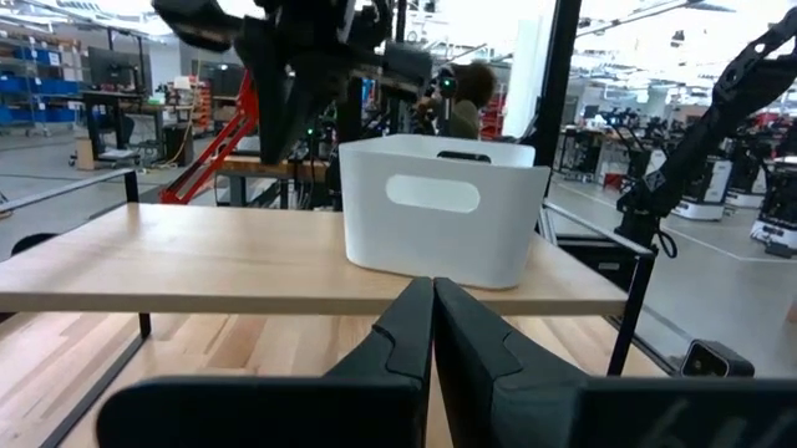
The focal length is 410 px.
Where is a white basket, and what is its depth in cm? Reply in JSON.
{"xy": [438, 205], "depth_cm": 25.2}
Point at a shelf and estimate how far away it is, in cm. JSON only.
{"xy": [188, 263], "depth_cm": 28.2}
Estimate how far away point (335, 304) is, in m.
0.253
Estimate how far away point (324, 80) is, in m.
0.283
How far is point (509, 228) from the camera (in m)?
0.244
